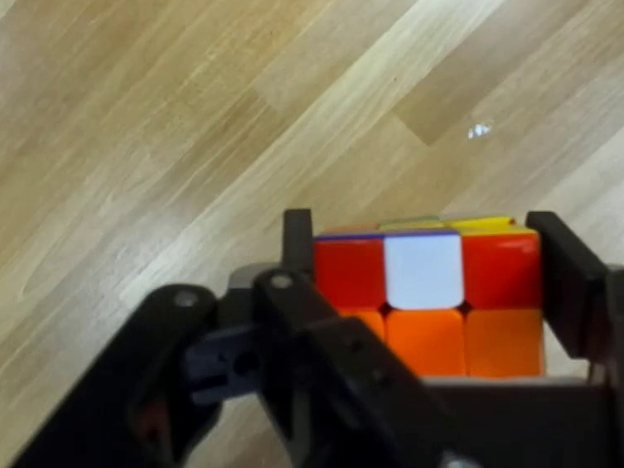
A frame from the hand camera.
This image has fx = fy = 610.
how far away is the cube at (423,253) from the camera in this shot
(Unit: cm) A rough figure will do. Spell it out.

fourteen centimetres

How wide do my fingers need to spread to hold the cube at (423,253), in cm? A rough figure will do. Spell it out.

two centimetres

